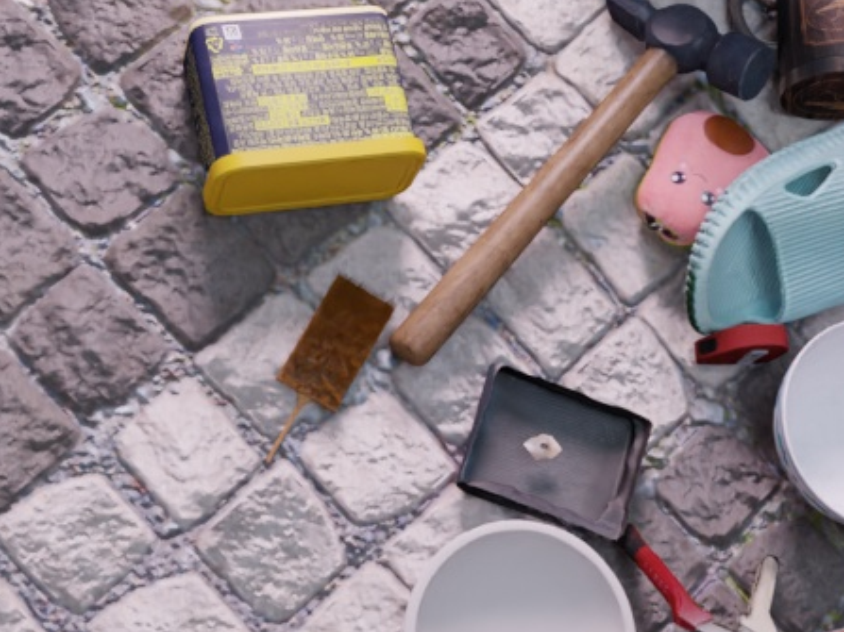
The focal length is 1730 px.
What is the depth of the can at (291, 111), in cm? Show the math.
Edges: (190, 100), (409, 100)
Physical size across the view ≈ 13.9 cm
Size in the image = 409 - 190 = 219 px
Distance from the camera = focal length × physical size / size in the image = 1730 × 13.9 / 219 = 109.8 cm
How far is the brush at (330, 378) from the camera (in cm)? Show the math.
Edges: (369, 291), (264, 465)
Physical size across the view ≈ 12.9 cm
Size in the image = √((369 - 264)² + (465 - 291)²) = 203 px
Distance from the camera = focal length × physical size / size in the image = 1730 × 12.9 / 203 = 109.9 cm
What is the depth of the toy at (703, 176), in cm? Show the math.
Edges: (737, 120), (647, 227)
Physical size across the view ≈ 9.6 cm
Size in the image = √((737 - 647)² + (227 - 120)²) = 140 px
Distance from the camera = focal length × physical size / size in the image = 1730 × 9.6 / 140 = 118.6 cm
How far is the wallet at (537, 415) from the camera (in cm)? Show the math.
Edges: (472, 424), (637, 479)
Physical size across the view ≈ 11.3 cm
Size in the image = √((637 - 472)² + (479 - 424)²) = 174 px
Distance from the camera = focal length × physical size / size in the image = 1730 × 11.3 / 174 = 112.4 cm
